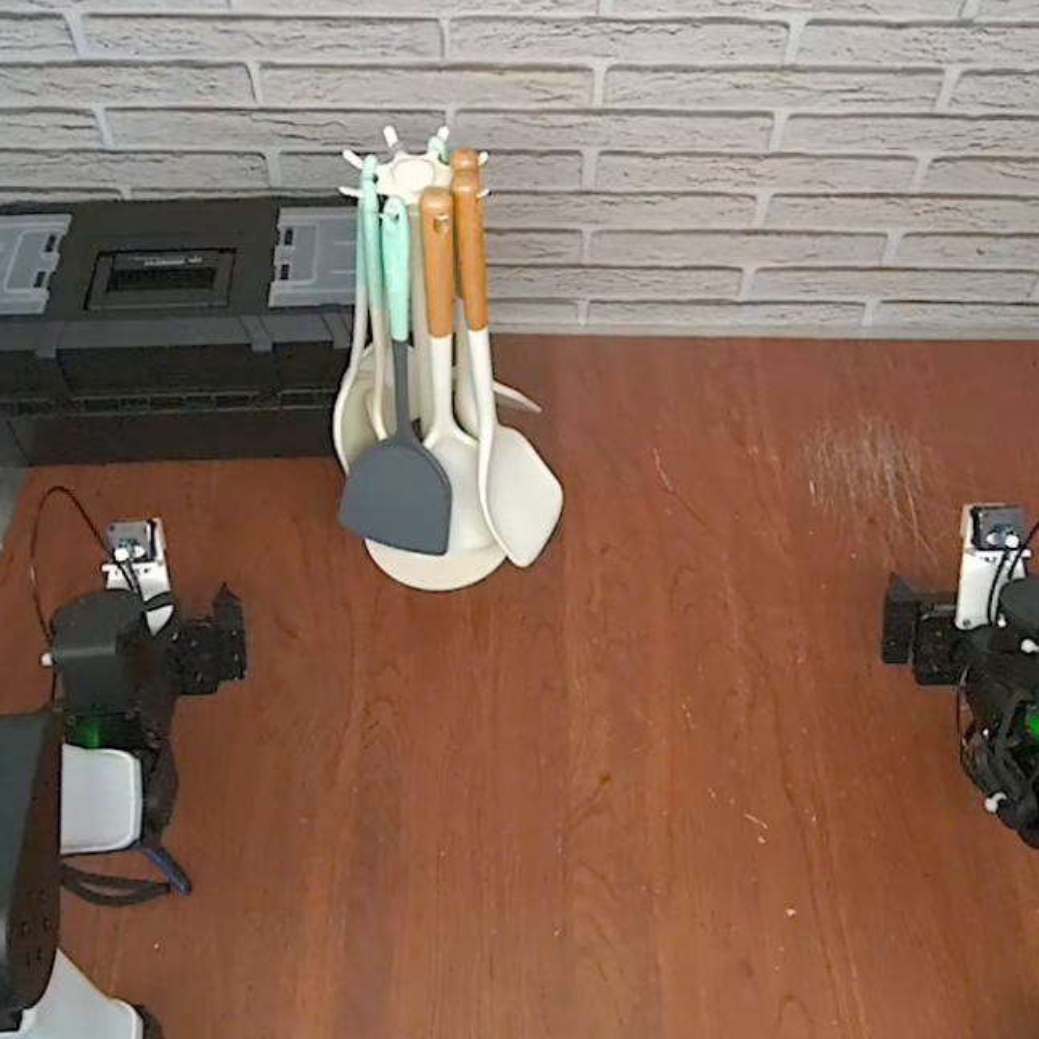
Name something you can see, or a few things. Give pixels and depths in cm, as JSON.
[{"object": "black plastic toolbox", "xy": [58, 333], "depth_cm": 98.5}]
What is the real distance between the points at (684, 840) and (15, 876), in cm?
54.8
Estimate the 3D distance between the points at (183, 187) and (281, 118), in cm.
12.8
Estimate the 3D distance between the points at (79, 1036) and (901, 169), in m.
0.969
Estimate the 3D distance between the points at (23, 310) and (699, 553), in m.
0.632
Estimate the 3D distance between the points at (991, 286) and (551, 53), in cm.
54.6
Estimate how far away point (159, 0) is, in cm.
98.4
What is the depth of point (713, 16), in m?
0.994
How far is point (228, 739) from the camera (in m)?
0.948
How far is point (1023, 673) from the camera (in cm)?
74.7
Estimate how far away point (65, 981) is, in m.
0.577
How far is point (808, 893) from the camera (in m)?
0.870
